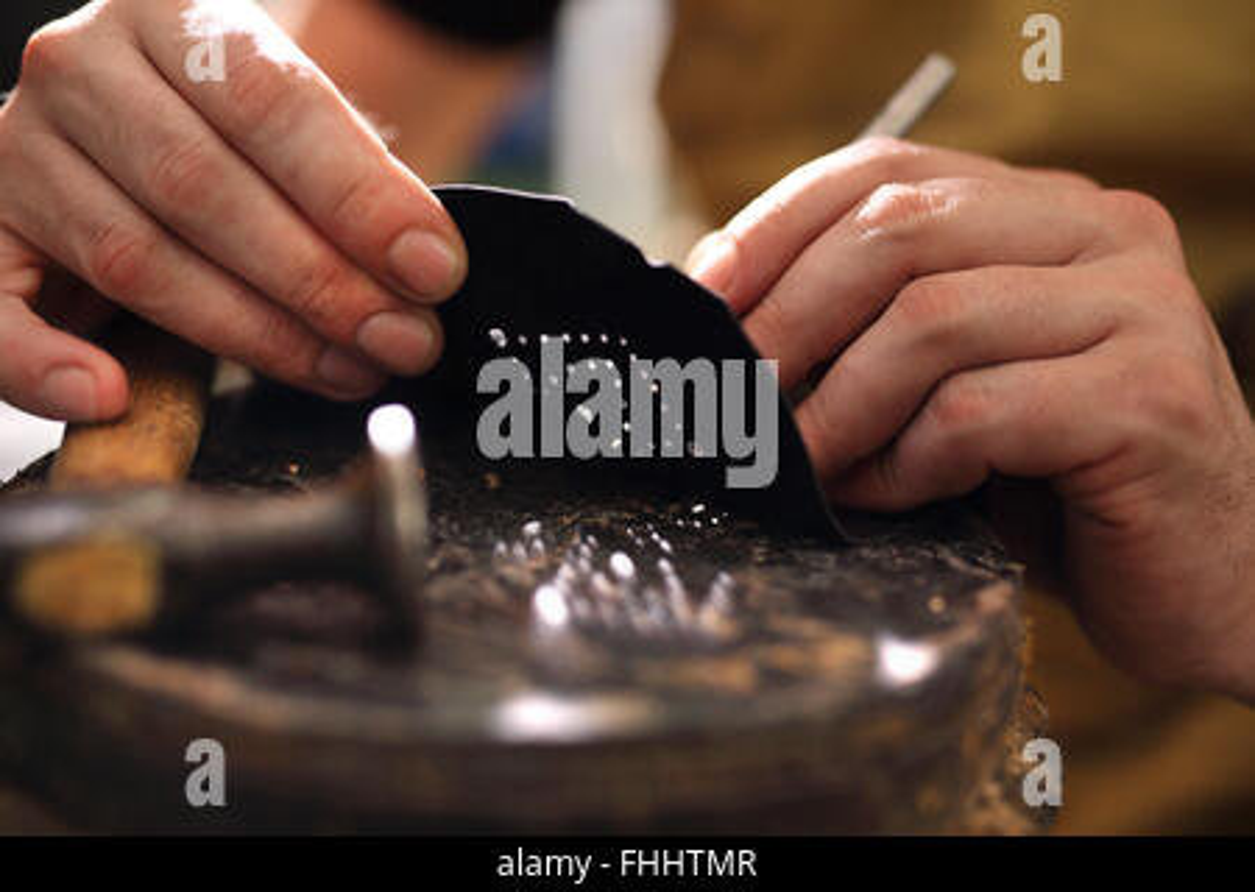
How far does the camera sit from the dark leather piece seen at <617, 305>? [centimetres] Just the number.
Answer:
34.8
